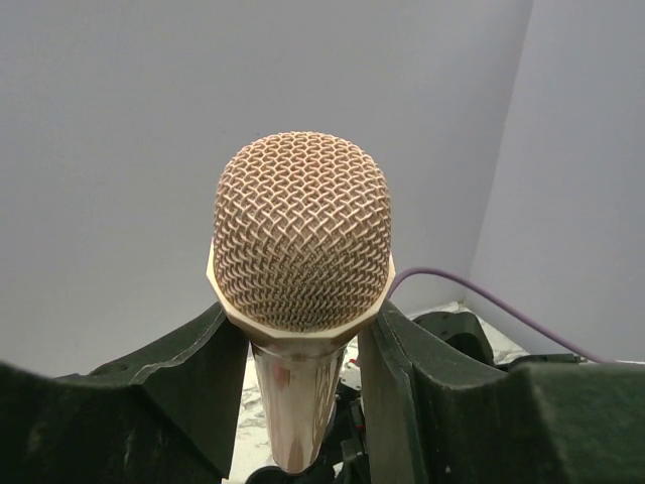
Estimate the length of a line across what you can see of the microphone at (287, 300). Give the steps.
True size ≈ 4.2 cm
Edge pixels: (216, 292), (377, 312)
Apparent size = √((377 - 216)² + (312 - 292)²) = 162 px
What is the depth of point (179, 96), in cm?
61.9
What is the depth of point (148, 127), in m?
0.617
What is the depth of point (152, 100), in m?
0.604
